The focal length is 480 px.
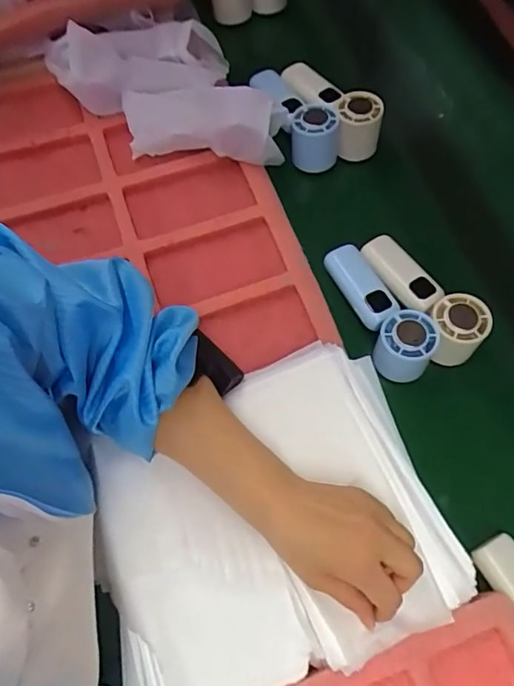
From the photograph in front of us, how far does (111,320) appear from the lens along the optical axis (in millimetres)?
349

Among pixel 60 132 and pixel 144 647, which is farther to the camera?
pixel 60 132

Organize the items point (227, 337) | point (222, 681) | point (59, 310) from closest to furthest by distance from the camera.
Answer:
1. point (59, 310)
2. point (222, 681)
3. point (227, 337)

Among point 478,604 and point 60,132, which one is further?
point 60,132

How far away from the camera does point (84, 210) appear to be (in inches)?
20.94

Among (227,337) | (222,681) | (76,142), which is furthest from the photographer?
(76,142)

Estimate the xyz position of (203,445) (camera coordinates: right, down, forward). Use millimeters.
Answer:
(-43, 82, 387)

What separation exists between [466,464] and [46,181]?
540mm

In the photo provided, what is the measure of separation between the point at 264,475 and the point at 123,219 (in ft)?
1.054

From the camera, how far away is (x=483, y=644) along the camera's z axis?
384 mm

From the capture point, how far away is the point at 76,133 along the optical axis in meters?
0.560

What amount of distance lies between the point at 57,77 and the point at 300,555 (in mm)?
562

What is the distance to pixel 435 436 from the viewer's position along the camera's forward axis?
0.478 metres

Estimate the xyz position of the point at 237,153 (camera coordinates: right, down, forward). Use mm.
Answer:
(-21, -207, 527)

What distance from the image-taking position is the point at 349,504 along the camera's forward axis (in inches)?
14.54

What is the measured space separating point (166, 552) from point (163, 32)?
0.547m

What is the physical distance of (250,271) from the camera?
51.0cm

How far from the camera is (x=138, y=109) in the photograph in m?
0.539

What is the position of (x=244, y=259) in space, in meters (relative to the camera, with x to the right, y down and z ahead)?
(-0.014, -0.089, 0.513)

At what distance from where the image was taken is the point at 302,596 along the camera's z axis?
380 millimetres

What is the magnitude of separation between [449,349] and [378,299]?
8.8 cm

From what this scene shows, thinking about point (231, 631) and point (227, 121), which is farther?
point (227, 121)

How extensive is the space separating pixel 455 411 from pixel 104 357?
33.9cm
